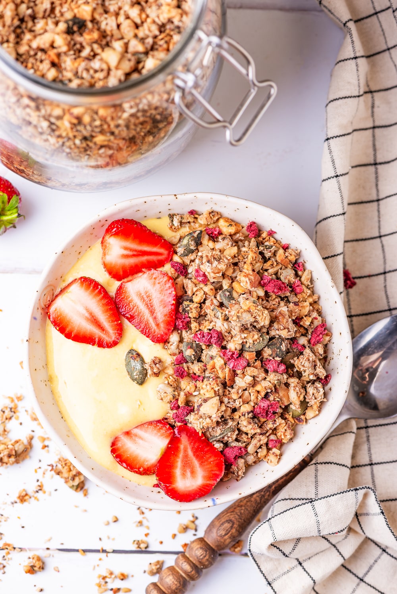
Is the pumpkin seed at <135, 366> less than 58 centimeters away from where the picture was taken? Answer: Yes
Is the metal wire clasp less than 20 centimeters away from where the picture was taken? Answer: No
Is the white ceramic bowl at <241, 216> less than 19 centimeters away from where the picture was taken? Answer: No
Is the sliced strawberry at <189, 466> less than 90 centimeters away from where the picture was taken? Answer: Yes
